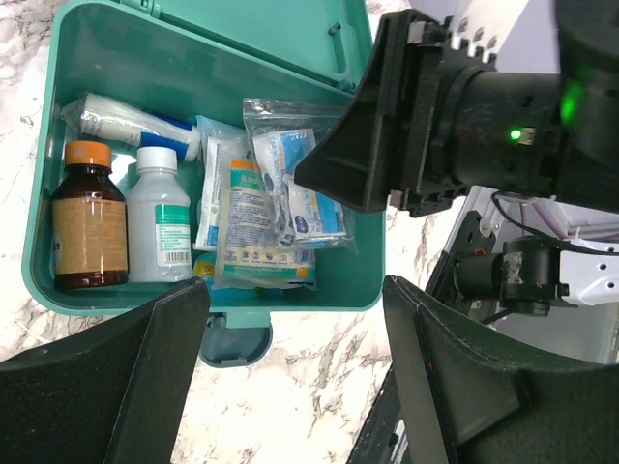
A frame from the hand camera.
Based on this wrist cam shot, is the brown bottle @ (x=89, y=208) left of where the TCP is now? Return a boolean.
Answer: True
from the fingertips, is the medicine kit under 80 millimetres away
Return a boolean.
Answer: False
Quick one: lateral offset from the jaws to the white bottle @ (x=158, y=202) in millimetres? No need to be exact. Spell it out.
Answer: Left one hundred two millimetres
